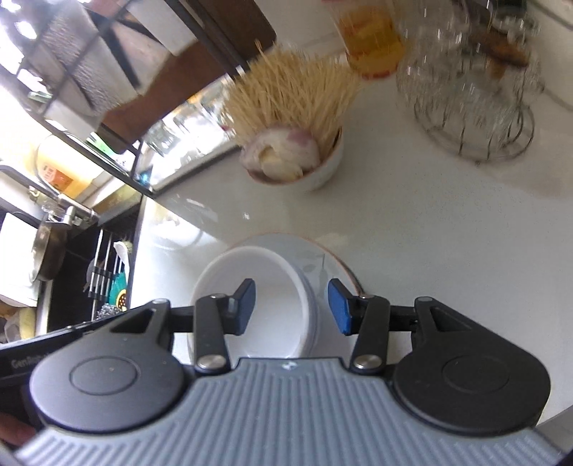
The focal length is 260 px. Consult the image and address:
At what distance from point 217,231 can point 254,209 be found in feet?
0.212

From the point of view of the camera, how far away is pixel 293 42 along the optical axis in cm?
39.2

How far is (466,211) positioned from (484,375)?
0.777 ft

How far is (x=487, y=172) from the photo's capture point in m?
0.231

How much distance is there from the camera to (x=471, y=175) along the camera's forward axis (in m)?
0.240

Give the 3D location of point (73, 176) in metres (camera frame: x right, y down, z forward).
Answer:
(-0.669, -0.131, 0.610)

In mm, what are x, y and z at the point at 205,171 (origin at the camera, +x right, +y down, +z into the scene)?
(-150, -84, 445)

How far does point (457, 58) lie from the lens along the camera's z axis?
169 mm

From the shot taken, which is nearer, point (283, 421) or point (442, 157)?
point (283, 421)

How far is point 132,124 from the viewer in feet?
1.341

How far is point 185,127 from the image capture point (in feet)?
1.446

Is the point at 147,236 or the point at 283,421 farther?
the point at 147,236

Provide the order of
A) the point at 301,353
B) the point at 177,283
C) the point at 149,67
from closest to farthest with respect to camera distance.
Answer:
the point at 301,353 → the point at 149,67 → the point at 177,283

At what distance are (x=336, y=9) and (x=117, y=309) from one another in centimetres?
72.6

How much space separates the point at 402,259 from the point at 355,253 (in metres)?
0.050

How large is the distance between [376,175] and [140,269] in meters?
0.420

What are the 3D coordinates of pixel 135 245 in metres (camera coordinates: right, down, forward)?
(-0.307, 0.053, 0.460)

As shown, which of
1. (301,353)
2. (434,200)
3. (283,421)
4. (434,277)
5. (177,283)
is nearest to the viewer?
(283,421)

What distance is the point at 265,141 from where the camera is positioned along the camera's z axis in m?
0.249

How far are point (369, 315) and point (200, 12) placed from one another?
39.2 cm

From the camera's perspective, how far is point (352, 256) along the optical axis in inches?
10.58

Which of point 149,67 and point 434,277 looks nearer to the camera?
point 434,277

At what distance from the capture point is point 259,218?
345 millimetres
